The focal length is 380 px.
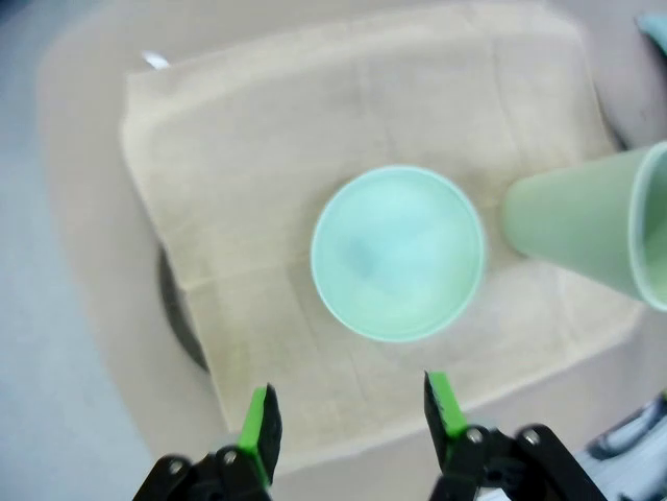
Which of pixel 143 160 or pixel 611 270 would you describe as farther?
pixel 143 160

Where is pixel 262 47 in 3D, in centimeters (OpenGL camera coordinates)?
(-5.5, 17.6, -28.1)

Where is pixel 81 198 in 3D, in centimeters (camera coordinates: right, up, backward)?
(-21.7, 5.2, -28.2)

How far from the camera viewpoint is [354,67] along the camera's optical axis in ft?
0.947

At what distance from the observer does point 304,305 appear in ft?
1.010

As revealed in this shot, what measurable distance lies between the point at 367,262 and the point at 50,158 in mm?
301

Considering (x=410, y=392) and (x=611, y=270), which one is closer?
(x=611, y=270)

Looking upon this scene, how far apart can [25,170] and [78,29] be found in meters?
0.144

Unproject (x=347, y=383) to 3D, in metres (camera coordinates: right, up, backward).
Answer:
(0.017, -0.111, -0.323)

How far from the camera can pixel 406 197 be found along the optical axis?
0.285 metres

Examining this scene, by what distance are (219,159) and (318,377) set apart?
0.201 m

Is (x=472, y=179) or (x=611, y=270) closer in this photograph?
(x=611, y=270)

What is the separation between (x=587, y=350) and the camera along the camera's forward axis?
36.3 cm

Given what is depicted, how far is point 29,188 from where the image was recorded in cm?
27.4

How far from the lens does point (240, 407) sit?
317mm

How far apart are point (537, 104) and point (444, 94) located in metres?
0.104

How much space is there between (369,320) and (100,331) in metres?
0.241

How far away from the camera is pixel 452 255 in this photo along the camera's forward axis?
11.51 inches

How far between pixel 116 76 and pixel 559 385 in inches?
21.86

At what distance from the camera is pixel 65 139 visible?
0.893 ft

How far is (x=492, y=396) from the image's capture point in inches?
13.85
